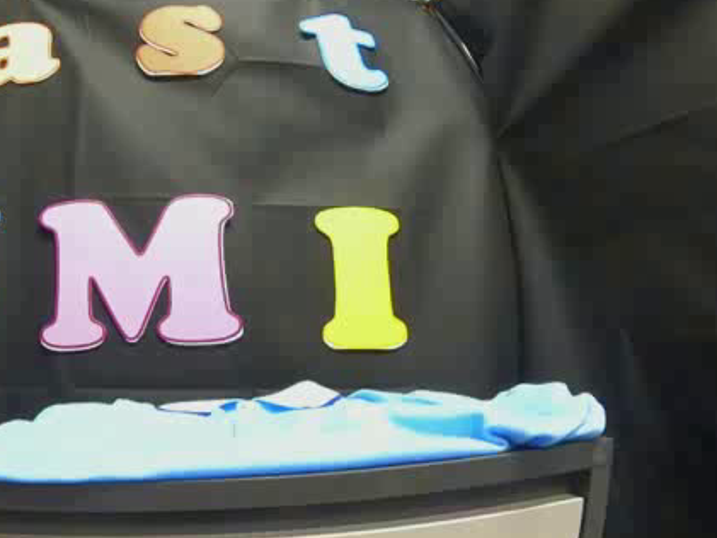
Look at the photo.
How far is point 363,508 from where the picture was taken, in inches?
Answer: Roughly 9.7 inches
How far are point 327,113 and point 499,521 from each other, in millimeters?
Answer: Roughly 1054 millimeters
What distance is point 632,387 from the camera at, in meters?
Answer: Roughly 0.892 meters
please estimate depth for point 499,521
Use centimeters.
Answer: Roughly 25.9 centimeters
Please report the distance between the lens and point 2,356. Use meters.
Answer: Roughly 0.798 meters
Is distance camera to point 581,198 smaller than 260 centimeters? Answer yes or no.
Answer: Yes
